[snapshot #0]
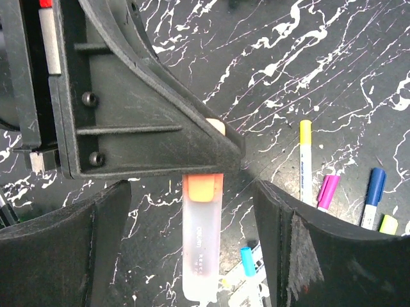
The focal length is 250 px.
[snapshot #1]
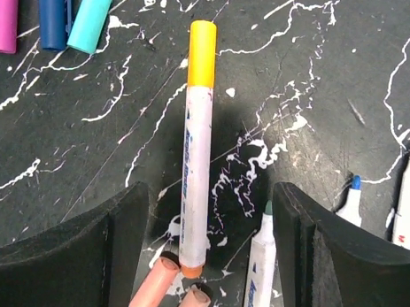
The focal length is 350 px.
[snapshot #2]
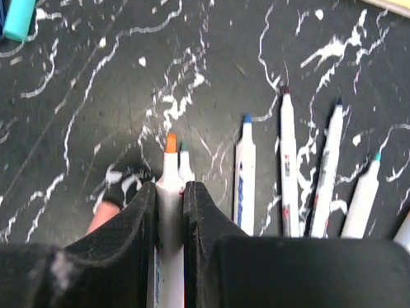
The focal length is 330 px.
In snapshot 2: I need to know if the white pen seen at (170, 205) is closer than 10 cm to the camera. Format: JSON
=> {"estimate": false}
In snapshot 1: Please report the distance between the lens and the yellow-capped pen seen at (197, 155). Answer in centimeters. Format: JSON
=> {"estimate_cm": 16.3}
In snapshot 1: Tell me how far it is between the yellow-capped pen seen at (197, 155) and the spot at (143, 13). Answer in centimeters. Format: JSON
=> {"estimate_cm": 7.4}
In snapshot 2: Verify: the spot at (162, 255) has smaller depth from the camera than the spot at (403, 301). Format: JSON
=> {"estimate": false}
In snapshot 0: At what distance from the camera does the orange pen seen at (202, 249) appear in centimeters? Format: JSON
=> {"estimate_cm": 15.2}
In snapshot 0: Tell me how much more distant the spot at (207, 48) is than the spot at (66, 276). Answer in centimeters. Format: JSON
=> {"estimate_cm": 29.2}
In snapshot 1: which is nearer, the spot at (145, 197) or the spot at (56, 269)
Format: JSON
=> {"estimate": "spot at (56, 269)"}
